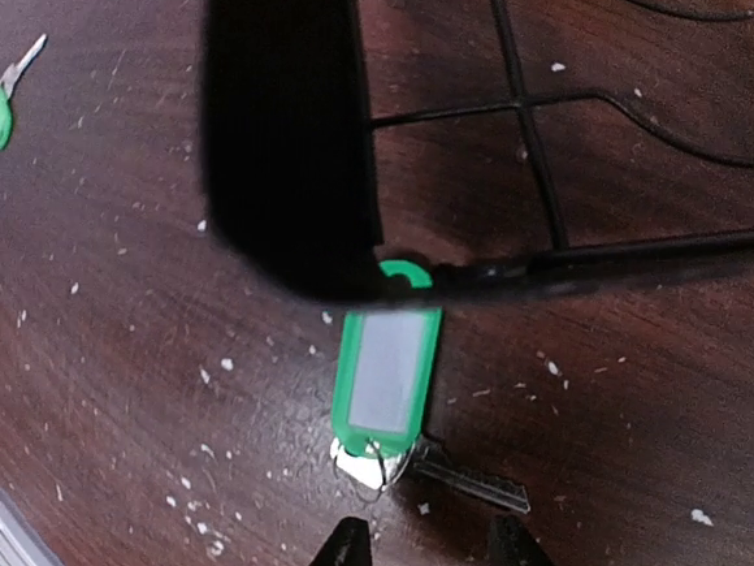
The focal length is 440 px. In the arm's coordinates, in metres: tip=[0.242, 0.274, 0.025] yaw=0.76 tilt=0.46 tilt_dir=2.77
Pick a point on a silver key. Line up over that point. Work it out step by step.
Silver key: at (475, 480)
Spot straight below the gripper: (441, 508)
Error right in the image ≈ 0.009 m
Error up in the image ≈ 0.009 m
Image right, in the arm's axes = (cos(yaw), sin(yaw)) = (cos(0.76), sin(0.76)) = (0.725, 0.689)
Image up, in the arm's axes = (-sin(yaw), cos(yaw)) = (-0.689, 0.725)
Move = error right × image right + error up × image up = 0.009 × (0.725, 0.689) + 0.009 × (-0.689, 0.725) = (0.000, 0.013) m
Goal = tip + move = (0.242, 0.274) + (0.000, 0.013) = (0.242, 0.287) m
Distance to move = √(0.000² + 0.013²) = 0.013 m
Lined up before the move (within 0.02 m)? 0.013 < 0.02, so yes
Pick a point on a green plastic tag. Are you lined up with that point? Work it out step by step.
Green plastic tag: at (386, 368)
Spot straight below the gripper: (441, 508)
Error right in the image ≈ -0.011 m
Error up in the image ≈ 0.039 m
Image right, in the arm's axes = (cos(yaw), sin(yaw)) = (cos(0.76), sin(0.76)) = (0.725, 0.689)
Image up, in the arm's axes = (-sin(yaw), cos(yaw)) = (-0.689, 0.725)
Move = error right × image right + error up × image up = -0.011 × (0.725, 0.689) + 0.039 × (-0.689, 0.725) = (-0.035, 0.021) m
Goal = tip + move = (0.242, 0.274) + (-0.035, 0.021) = (0.207, 0.295) m
Distance to move = √((-0.035)² + 0.021²) = 0.041 m
Lined up (within 0.02 m)? 0.041 ≥ 0.02, so no
